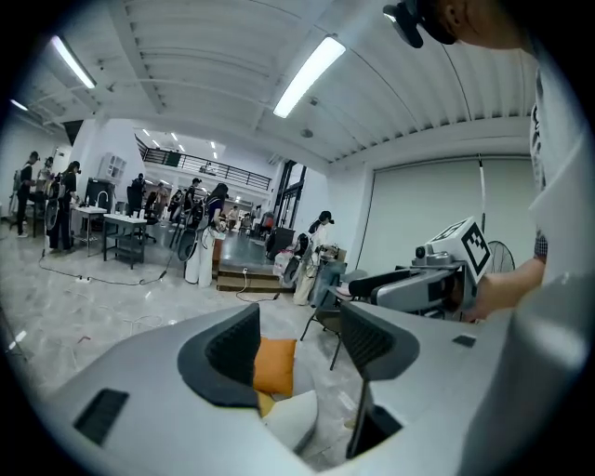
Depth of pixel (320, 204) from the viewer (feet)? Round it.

11 feet

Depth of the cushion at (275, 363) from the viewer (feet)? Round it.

2 feet

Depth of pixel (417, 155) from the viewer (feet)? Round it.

5 feet

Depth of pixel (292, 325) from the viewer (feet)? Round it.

5 feet

